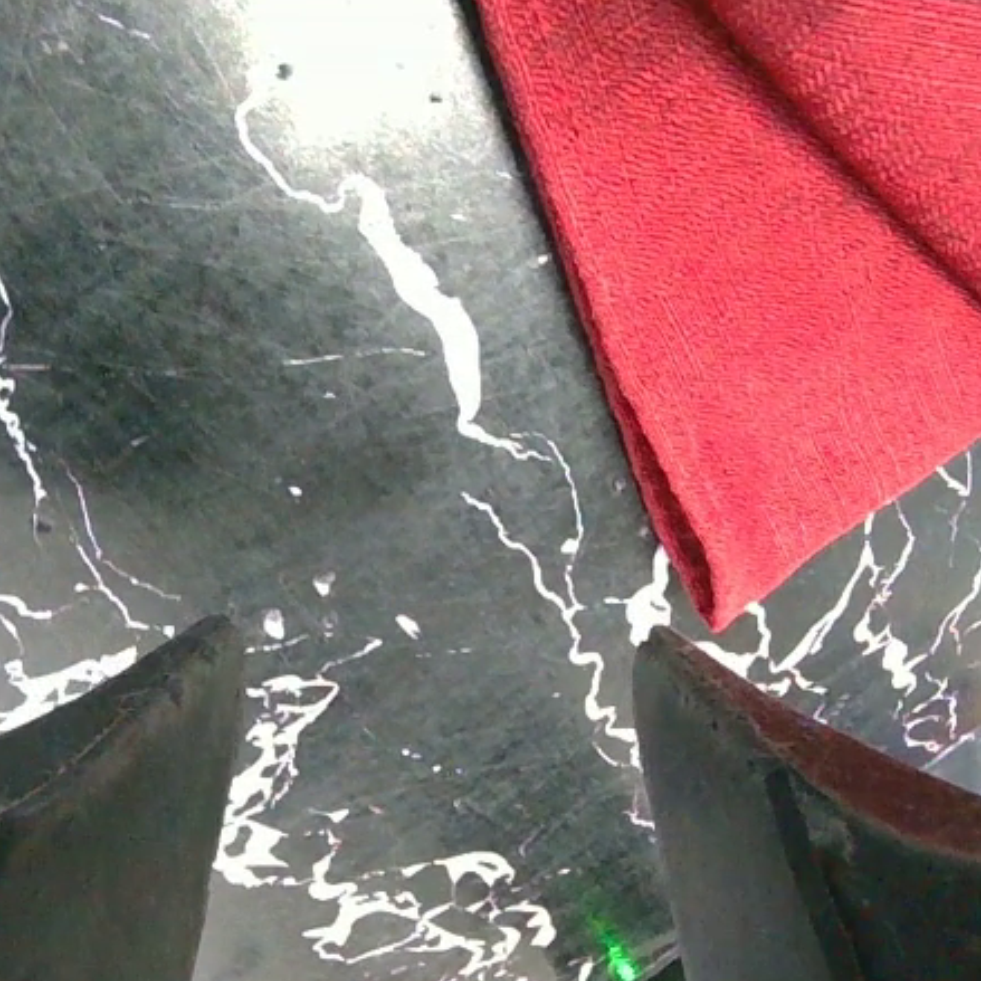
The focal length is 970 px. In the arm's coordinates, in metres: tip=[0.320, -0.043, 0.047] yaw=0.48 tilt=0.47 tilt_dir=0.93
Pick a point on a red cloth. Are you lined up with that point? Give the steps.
Red cloth: at (917, 197)
Going straight down, the gripper lands at: (359, 515)
Error right in the image ≈ 0.097 m
Error up in the image ≈ 0.049 m
Image right, in the arm's axes = (cos(yaw), sin(yaw)) = (cos(0.48), sin(0.48)) = (0.887, 0.462)
Image up, in the arm's axes = (-sin(yaw), cos(yaw)) = (-0.462, 0.887)
Move = error right × image right + error up × image up = 0.097 × (0.887, 0.462) + 0.049 × (-0.462, 0.887) = (0.063, 0.088) m
Target = tip + move = (0.320, -0.043) + (0.063, 0.088) = (0.383, 0.045) m
Length of the move = √(0.063² + 0.088²) = 0.108 m
Lined up (within 0.02 m)? 0.108 ≥ 0.02, so no
